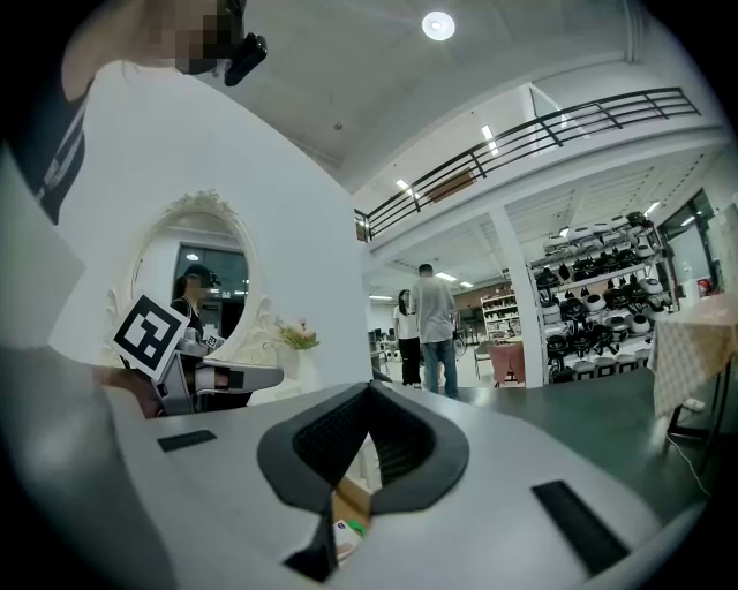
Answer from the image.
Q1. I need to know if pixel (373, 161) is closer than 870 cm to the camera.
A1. yes

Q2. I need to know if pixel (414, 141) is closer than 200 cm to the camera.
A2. no

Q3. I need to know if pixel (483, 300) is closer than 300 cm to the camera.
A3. no

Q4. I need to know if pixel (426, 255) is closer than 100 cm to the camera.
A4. no

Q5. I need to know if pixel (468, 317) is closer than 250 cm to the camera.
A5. no

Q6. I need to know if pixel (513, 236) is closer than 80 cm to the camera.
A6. no

